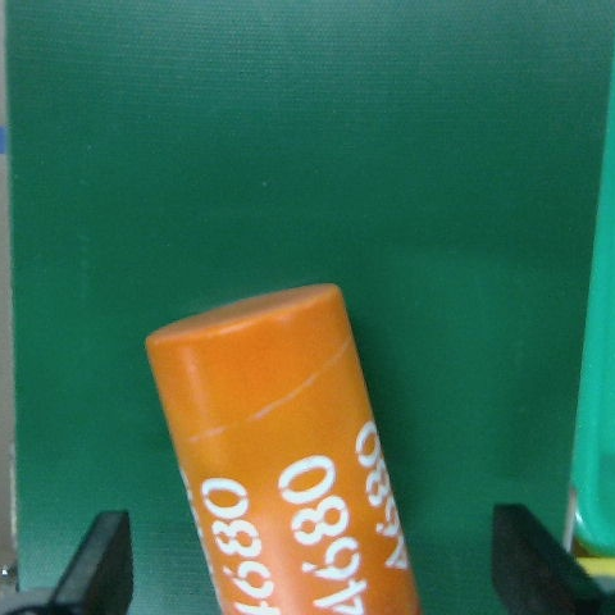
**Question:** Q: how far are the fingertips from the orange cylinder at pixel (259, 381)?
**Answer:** 60 millimetres

